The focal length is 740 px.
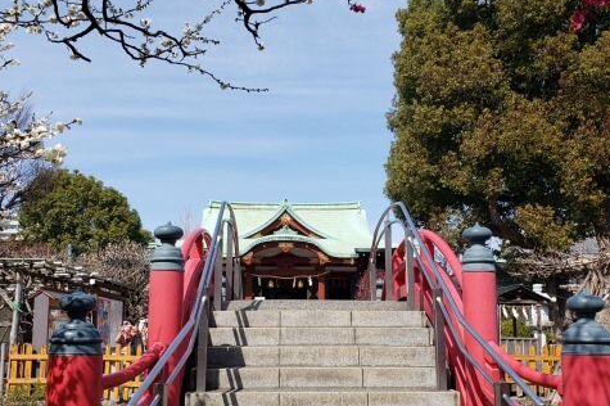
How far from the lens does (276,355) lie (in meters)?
6.73

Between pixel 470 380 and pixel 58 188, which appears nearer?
pixel 470 380

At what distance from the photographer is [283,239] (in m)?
22.7

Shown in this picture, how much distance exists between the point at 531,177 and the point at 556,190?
0.74m

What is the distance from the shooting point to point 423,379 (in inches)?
254

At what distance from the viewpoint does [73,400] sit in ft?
13.5

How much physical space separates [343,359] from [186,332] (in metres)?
1.73

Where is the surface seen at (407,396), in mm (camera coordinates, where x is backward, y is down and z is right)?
(-6104, 1582, 841)

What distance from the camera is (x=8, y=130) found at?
576 centimetres

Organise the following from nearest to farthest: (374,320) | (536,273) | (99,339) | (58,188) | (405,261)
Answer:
(99,339) < (374,320) < (405,261) < (536,273) < (58,188)

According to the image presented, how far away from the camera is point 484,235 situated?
6222 mm

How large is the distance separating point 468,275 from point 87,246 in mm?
35035

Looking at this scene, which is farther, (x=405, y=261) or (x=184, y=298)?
(x=405, y=261)

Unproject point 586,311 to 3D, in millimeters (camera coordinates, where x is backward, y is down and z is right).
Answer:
(-4273, 622, 1612)

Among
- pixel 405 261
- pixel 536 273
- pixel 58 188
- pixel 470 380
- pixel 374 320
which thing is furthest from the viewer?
pixel 58 188

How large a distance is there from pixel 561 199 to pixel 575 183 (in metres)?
0.92

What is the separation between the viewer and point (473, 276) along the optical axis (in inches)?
239

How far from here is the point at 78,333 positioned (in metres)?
4.22

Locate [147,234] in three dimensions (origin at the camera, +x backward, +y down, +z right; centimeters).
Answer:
(-4209, 179, -899)

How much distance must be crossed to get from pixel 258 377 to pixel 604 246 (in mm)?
13255

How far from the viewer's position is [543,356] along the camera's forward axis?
12.0 m

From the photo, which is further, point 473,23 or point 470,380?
point 473,23

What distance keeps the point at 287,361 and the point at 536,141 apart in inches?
540
